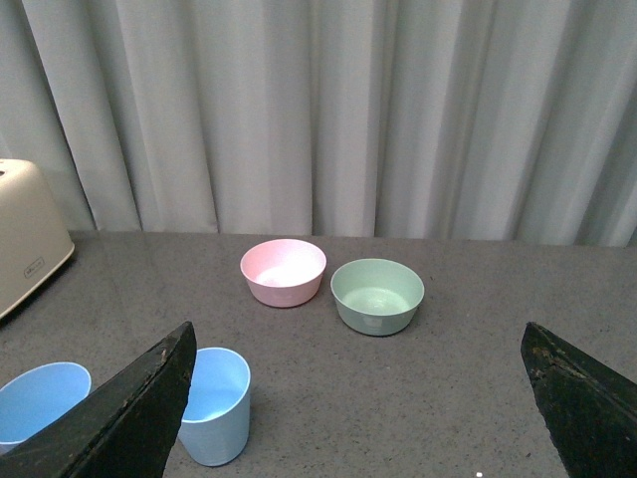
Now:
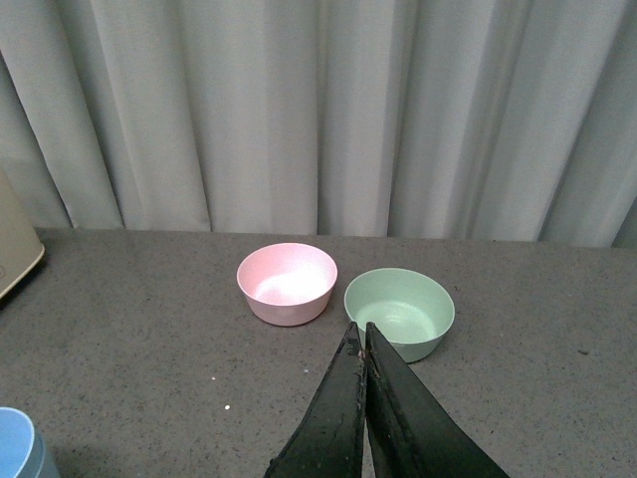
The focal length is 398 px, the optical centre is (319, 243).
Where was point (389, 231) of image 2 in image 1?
[376, 232]
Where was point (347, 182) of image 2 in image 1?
[338, 188]
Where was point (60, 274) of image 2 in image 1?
[87, 267]
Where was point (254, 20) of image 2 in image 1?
[256, 51]
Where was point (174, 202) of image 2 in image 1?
[186, 206]
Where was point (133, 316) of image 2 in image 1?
[152, 300]
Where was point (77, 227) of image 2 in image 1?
[100, 229]
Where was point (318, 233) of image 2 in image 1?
[313, 234]
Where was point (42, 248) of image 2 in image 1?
[72, 245]
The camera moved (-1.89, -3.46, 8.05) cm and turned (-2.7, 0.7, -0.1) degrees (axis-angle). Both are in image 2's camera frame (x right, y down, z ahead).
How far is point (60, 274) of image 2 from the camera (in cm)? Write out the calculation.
Same point in image 1: (87, 267)
Lens distortion: small
Corrected for the turn = (87, 267) rotated by (2.7, -0.7, 0.1) degrees = (81, 248)
Parallax in y = 248 - 274 = -26 px
Pixels from centre = 248 - 243 = 5 px
Depth = (focal length · move down - pixels from centre · move ahead) / parallax = (398 · (-3.46) - 5 · 8.05) / (-26) = (-1377.08 - 40.25) / (-26) = -1417.33 / (-26) = 54.5 cm
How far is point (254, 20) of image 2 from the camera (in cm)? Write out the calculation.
Same point in image 1: (256, 51)
Lens distortion: small
Corrected for the turn = (256, 51) rotated by (2.7, -0.7, 0.1) degrees = (250, 27)
Parallax in y = 27 - 20 = 7 px, too small to triangulate
Depth by eye ≈ 46.4 cm
